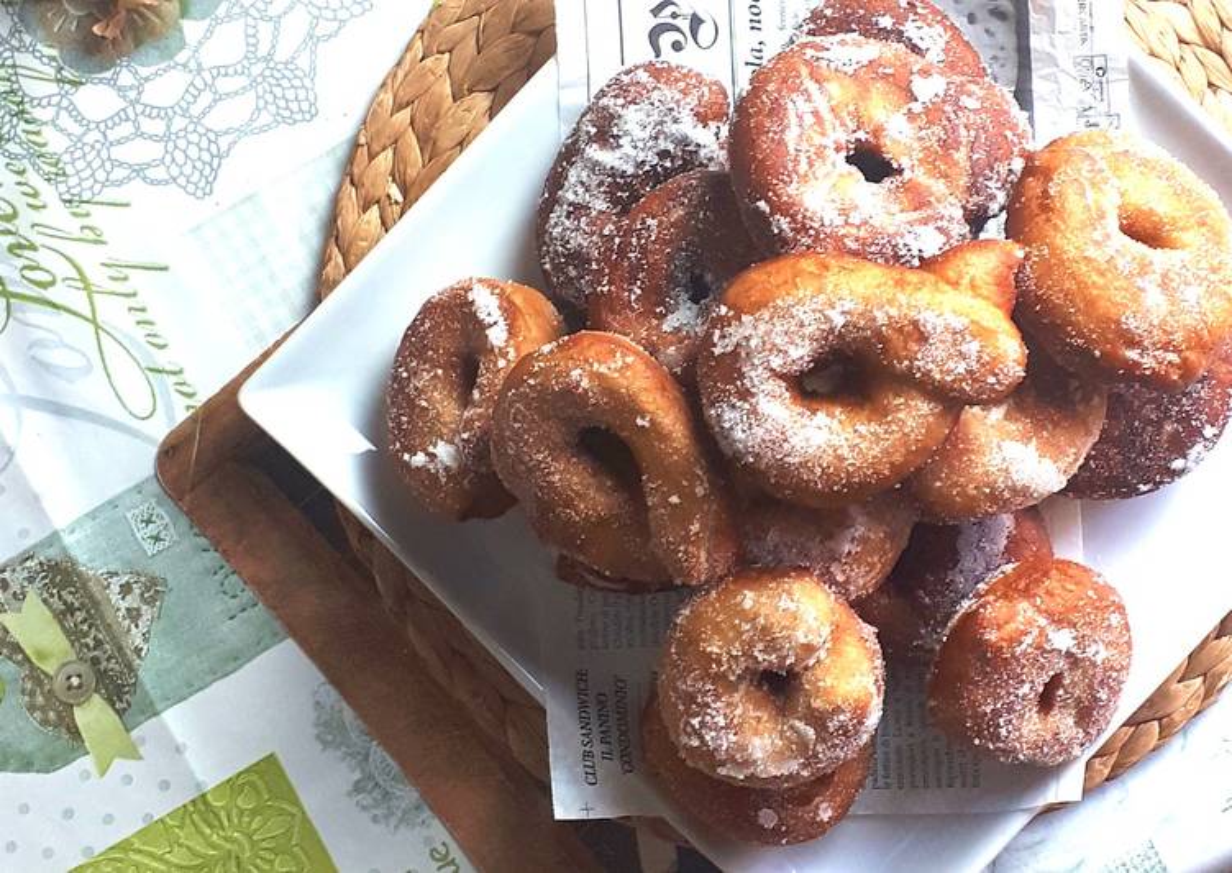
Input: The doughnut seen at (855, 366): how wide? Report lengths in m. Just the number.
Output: 0.070
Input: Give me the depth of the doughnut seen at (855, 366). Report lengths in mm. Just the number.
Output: 627
